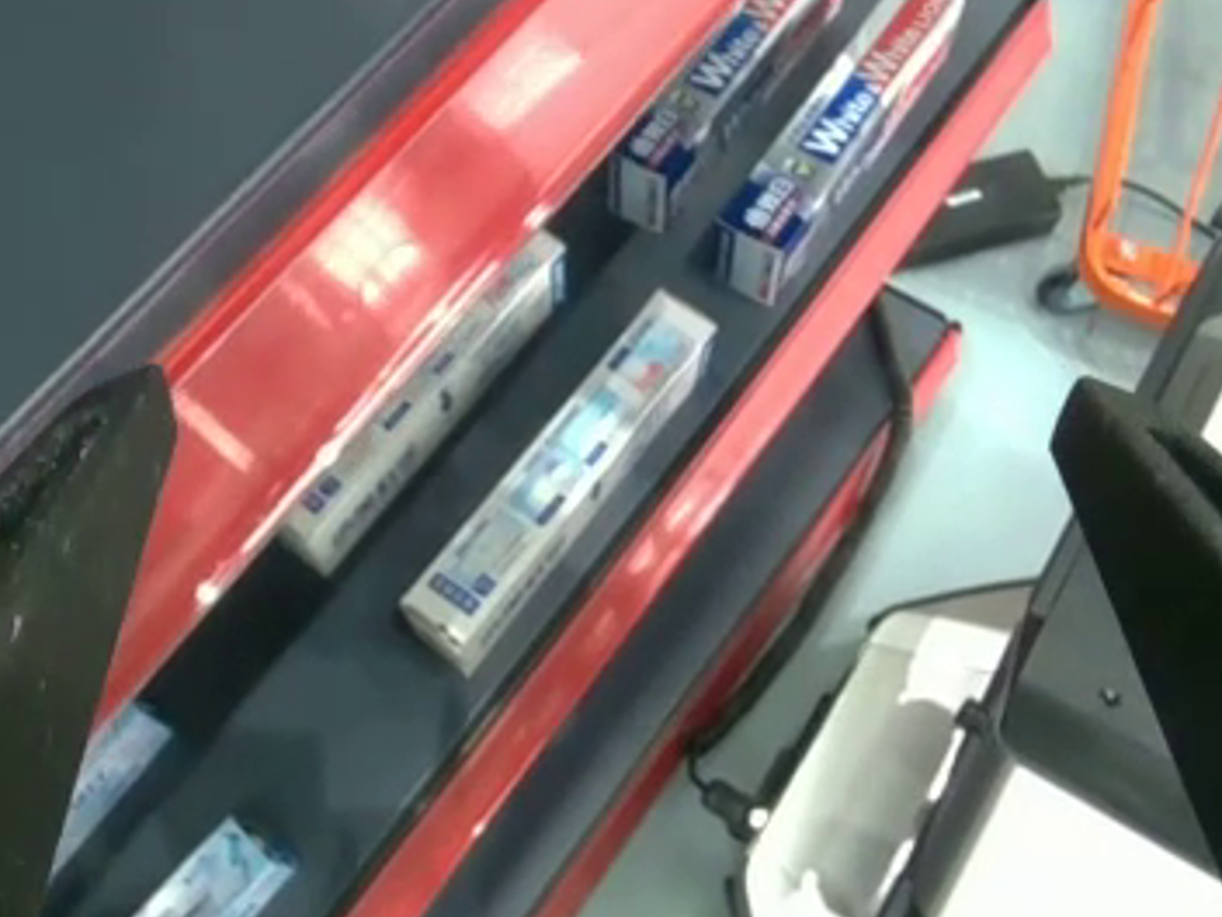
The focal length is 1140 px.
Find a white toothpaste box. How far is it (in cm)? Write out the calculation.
Position in the image: (512, 543)
Opposite edges: (529, 452), (598, 505)
Size in pixels = sqrt((598 - 529)**2 + (505 - 452)**2) = 87 px
True size ~ 4.6 cm
Distance from the camera = focal length * true size / size in pixels = 1140 * 4.6 / 87 = 60.3 cm
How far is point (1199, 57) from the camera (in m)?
1.333
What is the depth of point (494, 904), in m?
0.902
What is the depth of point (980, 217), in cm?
126.8
